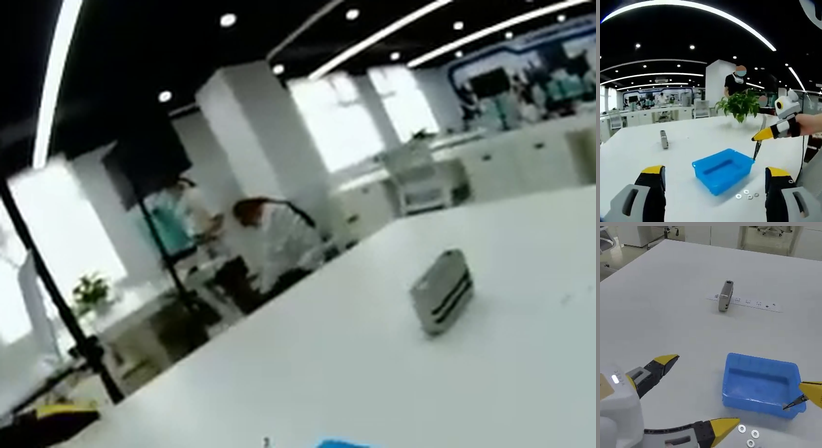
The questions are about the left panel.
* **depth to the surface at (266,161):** 3.98 meters
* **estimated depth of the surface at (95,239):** 4.04 meters
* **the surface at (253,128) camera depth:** 3.97 meters
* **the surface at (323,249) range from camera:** 2.43 meters
